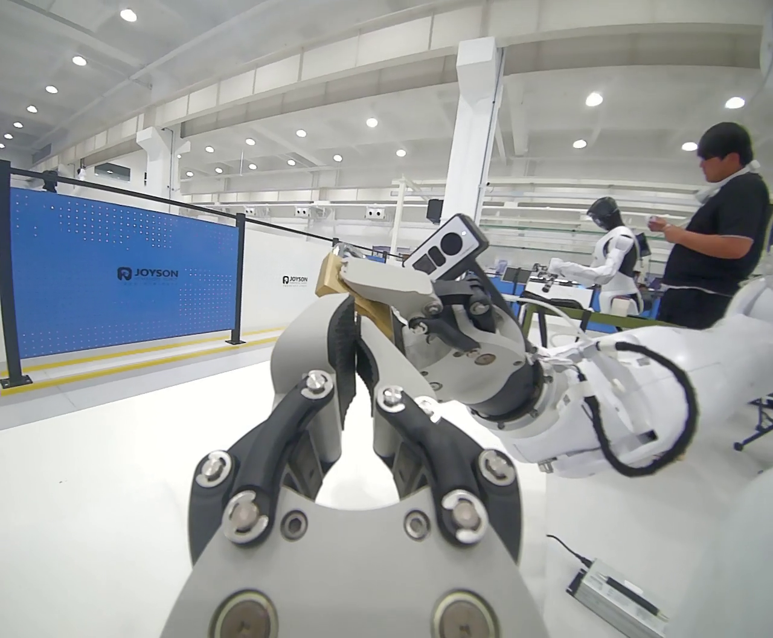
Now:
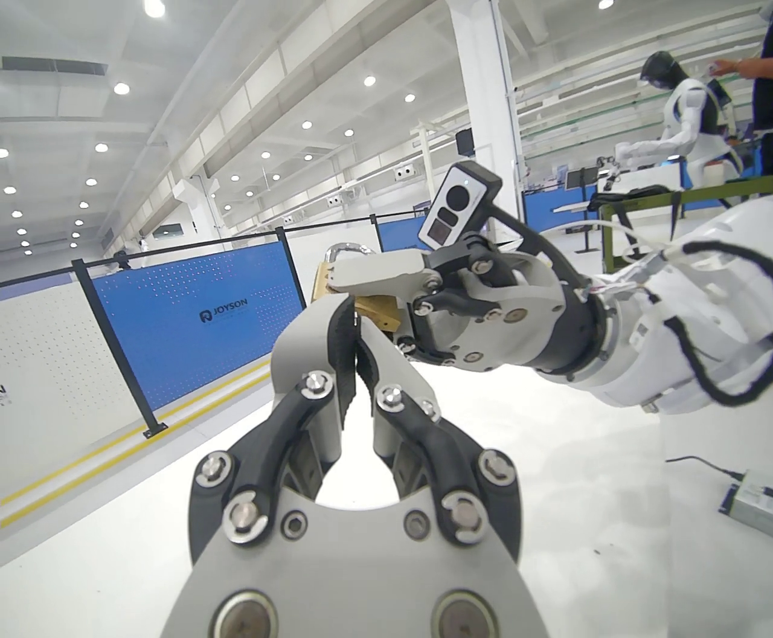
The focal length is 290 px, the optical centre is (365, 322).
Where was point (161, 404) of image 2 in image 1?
[33, 354]
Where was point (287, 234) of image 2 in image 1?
[247, 224]
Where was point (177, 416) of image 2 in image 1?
[48, 373]
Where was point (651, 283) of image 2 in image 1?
[581, 364]
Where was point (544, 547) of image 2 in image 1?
hidden
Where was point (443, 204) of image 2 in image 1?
[436, 244]
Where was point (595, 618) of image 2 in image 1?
out of view
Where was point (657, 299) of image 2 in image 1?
[583, 379]
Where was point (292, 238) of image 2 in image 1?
[250, 229]
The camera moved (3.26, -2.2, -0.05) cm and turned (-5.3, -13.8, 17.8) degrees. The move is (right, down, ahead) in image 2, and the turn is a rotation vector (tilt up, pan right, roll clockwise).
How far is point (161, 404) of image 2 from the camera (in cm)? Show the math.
In image 1: (33, 354)
Lens distortion: too large to triangulate
Estimated depth ~ 189.4 cm
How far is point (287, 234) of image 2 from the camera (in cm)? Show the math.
In image 1: (247, 224)
Lens distortion: small
Without the rotation = (247, 224) rotated by (5.3, 13.8, -17.8) degrees = (293, 231)
Parallax in x = 293 - 287 = 6 px, too small to triangulate
Estimated depth ~ 275.5 cm
